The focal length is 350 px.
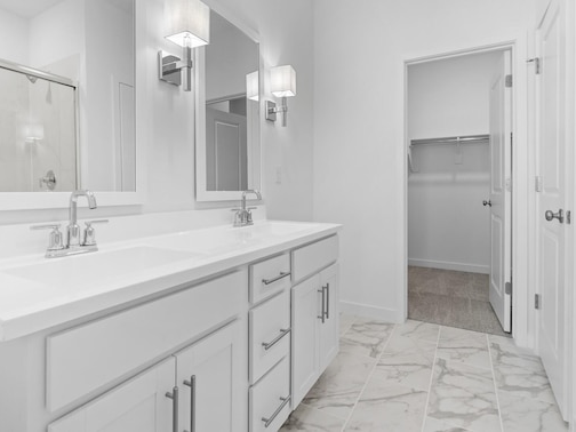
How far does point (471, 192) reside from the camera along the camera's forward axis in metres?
4.26

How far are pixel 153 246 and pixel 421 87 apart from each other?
415 centimetres

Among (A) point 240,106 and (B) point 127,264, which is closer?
(B) point 127,264

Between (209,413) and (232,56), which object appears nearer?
(209,413)

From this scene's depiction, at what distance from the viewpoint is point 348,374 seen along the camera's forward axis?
6.35 feet

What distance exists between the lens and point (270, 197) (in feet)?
7.69

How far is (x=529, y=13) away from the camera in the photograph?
2.24 metres

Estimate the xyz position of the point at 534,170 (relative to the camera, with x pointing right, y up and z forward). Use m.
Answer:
(1.55, 0.28, 2.21)

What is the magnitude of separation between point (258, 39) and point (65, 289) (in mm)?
1970

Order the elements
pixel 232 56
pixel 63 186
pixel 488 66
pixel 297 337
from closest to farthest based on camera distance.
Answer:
pixel 63 186 < pixel 297 337 < pixel 232 56 < pixel 488 66

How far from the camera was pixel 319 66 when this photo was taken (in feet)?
9.73

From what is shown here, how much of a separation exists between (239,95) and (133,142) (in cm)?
80

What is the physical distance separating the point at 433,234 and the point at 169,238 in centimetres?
388

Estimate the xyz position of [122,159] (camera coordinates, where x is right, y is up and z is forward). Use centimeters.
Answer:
(-64, 22, 136)

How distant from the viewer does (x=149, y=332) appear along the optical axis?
757 mm

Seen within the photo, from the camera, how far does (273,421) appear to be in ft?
4.18

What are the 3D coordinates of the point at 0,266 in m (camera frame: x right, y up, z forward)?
(-0.73, -0.13, 0.90)

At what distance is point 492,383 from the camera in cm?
182

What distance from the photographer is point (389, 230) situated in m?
2.73

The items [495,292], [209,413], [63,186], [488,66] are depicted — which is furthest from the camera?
[488,66]

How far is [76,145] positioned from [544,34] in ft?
7.75

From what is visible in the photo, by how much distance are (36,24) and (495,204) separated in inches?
119

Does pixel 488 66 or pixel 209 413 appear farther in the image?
pixel 488 66
